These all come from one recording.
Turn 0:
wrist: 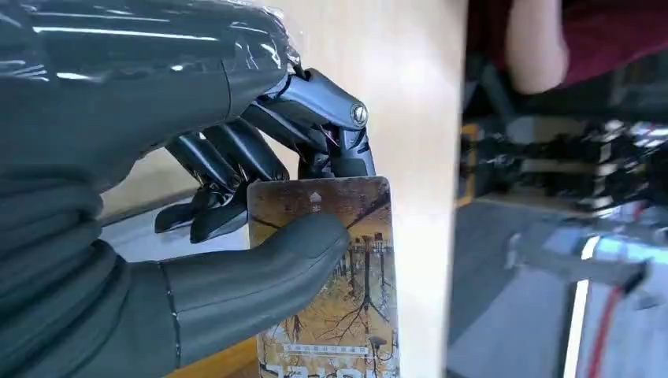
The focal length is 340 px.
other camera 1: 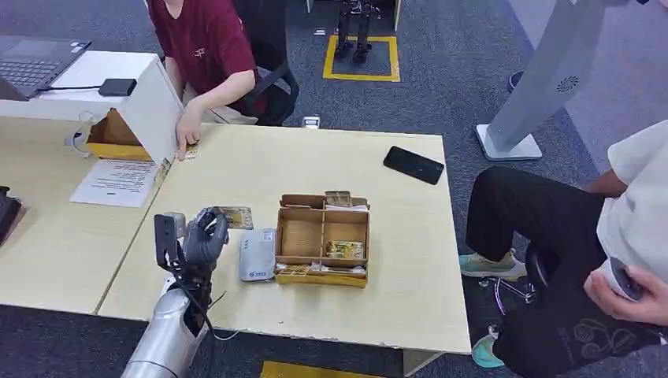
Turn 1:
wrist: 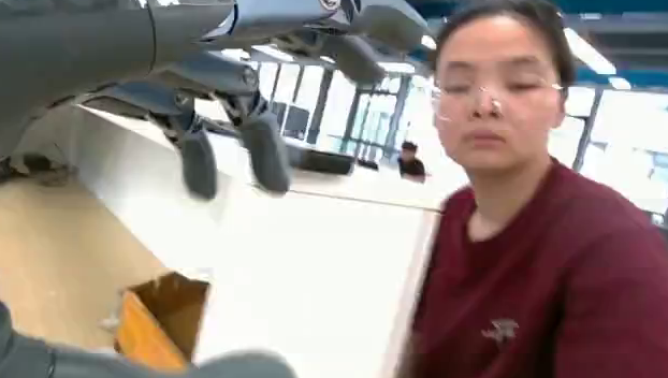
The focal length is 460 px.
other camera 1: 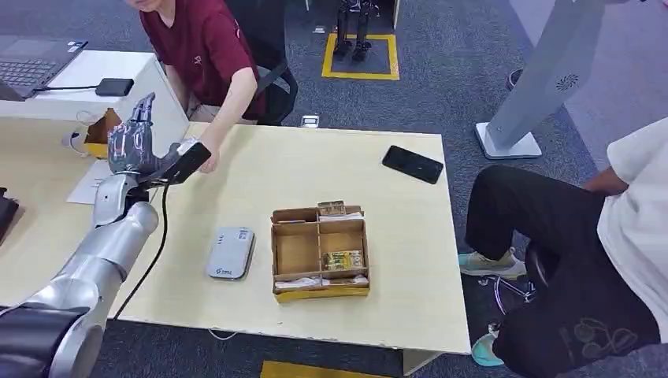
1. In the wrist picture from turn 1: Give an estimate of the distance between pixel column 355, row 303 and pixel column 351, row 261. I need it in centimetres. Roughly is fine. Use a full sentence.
The estimated distance from pixel column 351, row 261 to pixel column 355, row 303 is 4 cm.
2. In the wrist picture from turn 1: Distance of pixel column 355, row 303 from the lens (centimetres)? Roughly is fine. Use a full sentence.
From the look of it, pixel column 355, row 303 is 35 cm from the camera.
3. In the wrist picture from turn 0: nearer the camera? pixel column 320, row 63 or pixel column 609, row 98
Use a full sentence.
In the depth comparison of pixel column 320, row 63 and pixel column 609, row 98, the closer one is pixel column 320, row 63.
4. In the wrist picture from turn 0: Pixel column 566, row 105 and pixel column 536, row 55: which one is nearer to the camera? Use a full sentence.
Of pixel column 566, row 105 and pixel column 536, row 55, the camera is closer to pixel column 536, row 55.
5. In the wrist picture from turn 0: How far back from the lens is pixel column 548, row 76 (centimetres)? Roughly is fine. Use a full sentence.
Seen from the camera, pixel column 548, row 76 lies at a depth of 54 cm.
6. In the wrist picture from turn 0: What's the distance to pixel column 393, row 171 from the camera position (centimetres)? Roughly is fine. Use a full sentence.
The camera depth at pixel column 393, row 171 is 42 cm.
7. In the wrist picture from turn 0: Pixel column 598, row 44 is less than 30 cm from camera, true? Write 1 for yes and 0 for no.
0
